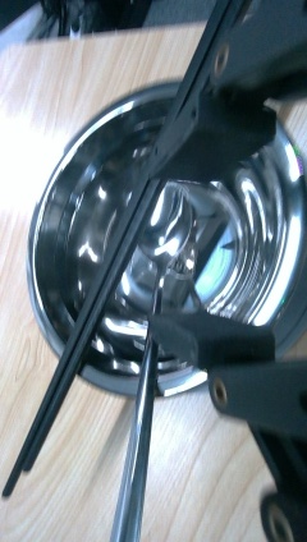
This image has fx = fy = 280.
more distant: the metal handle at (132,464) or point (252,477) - Point (252,477)
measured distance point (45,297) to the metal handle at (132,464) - 91 mm
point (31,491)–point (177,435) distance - 130 mm
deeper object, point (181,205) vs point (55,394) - Point (181,205)
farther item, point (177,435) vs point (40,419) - Point (177,435)
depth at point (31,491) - 196 mm
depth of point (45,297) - 145 mm
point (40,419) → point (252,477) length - 102 mm
